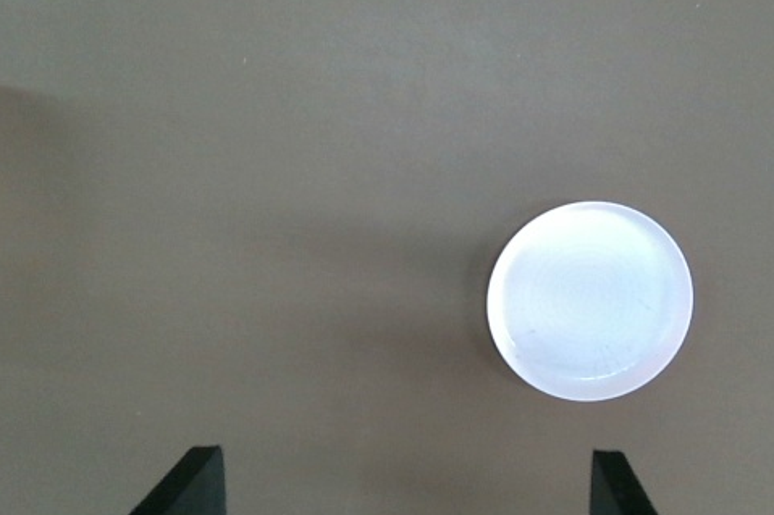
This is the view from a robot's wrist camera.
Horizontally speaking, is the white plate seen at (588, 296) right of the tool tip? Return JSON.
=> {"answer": true}
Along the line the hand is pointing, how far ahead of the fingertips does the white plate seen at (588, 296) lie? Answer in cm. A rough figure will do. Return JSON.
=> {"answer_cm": 41}
